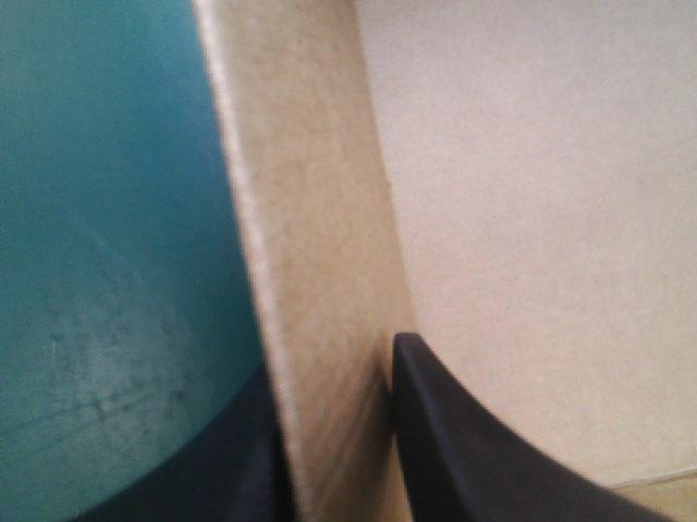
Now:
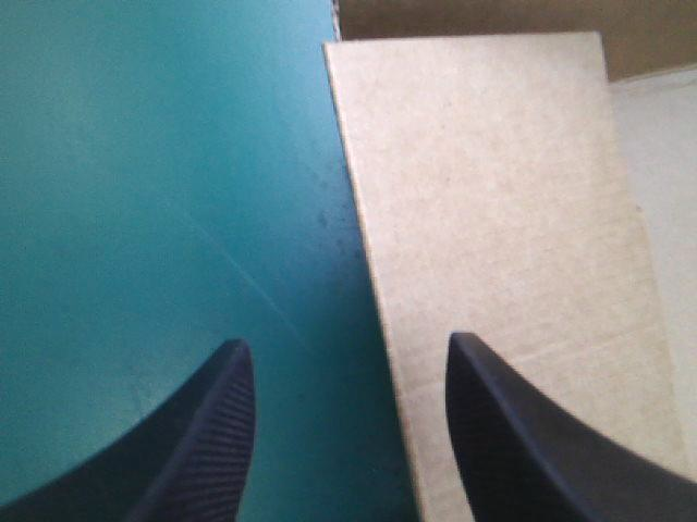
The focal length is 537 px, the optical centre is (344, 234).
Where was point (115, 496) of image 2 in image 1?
on the gripper
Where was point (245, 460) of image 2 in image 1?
on the gripper
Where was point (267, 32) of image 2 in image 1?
out of view
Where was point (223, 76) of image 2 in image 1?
out of view
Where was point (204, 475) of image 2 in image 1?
on the gripper
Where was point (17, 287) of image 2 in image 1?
out of view
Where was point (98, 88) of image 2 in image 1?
out of view
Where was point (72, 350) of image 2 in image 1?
out of view
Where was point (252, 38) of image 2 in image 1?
out of view
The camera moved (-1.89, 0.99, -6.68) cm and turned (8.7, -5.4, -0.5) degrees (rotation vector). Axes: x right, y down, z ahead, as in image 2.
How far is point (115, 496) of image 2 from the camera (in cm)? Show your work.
In image 1: it moves with the camera, so can't triangulate
Depth by eye ≈ 6.5 cm
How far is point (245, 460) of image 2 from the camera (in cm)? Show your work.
In image 1: it moves with the camera, so can't triangulate
Depth by eye ≈ 11.0 cm
